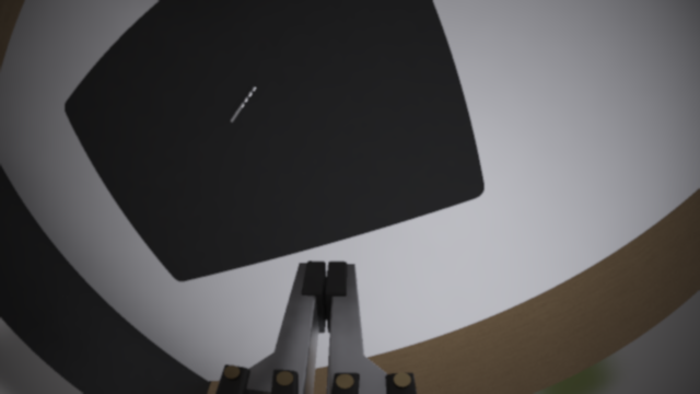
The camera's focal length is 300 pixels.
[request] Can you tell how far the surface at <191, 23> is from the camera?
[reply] 28.9 cm
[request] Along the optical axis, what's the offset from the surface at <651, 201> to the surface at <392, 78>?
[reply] -5.3 cm
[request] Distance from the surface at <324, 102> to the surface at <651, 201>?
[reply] 64.7 cm
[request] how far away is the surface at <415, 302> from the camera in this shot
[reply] 51.1 cm
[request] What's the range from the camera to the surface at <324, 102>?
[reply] 34.0 cm
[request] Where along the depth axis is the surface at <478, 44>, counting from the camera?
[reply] 29.2 cm
